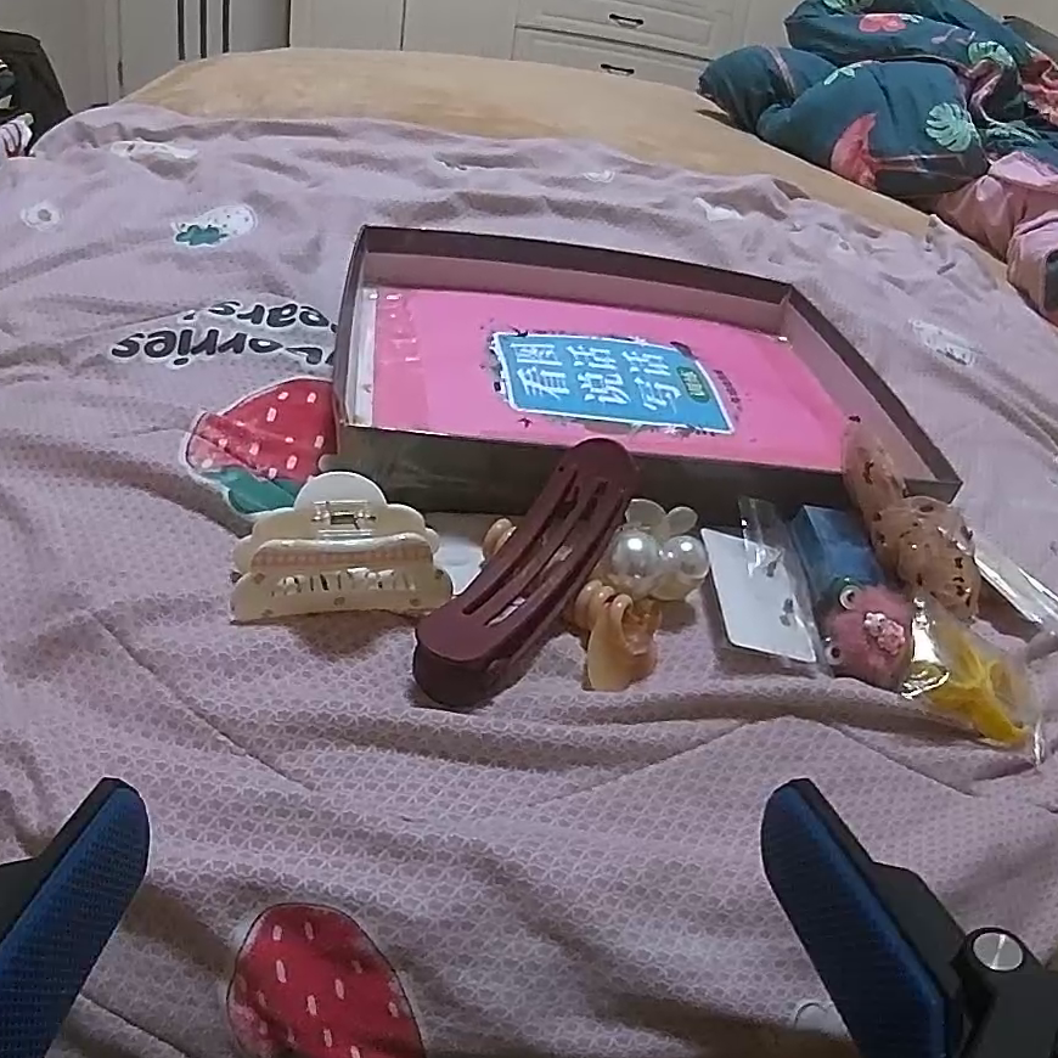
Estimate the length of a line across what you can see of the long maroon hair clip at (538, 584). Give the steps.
Real span ~ 3.2 cm
Edges: (496, 548), (566, 607)
Span in the image = sqrt((566 - 496)**2 + (607 - 548)**2) = 92 px
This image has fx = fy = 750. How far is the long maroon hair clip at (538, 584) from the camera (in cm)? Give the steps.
Distance from the camera = focal length * real span / span in the image = 750 * 3.2 / 92 = 26.1 cm
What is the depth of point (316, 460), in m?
0.326
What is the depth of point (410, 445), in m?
0.278
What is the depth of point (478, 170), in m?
0.643
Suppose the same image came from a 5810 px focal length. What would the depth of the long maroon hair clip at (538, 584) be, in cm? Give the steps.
Distance from the camera = focal length * real span / span in the image = 5810 * 3.2 / 92 = 202.1 cm
